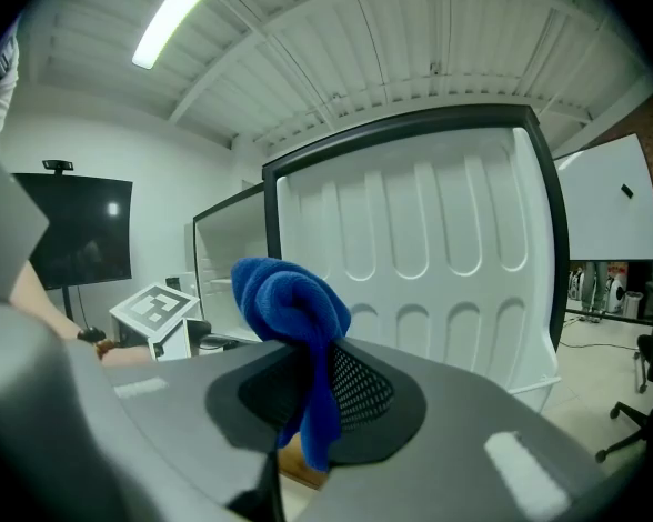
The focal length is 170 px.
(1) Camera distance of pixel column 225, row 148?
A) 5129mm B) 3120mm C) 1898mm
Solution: C)
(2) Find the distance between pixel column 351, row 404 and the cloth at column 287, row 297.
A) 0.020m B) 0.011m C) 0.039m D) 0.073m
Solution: D)
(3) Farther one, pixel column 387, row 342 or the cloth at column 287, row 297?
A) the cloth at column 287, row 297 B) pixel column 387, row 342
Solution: B)
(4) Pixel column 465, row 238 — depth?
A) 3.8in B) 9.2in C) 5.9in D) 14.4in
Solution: C)
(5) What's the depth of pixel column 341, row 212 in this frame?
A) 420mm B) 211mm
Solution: B)
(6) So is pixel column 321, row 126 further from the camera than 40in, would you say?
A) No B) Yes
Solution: B)
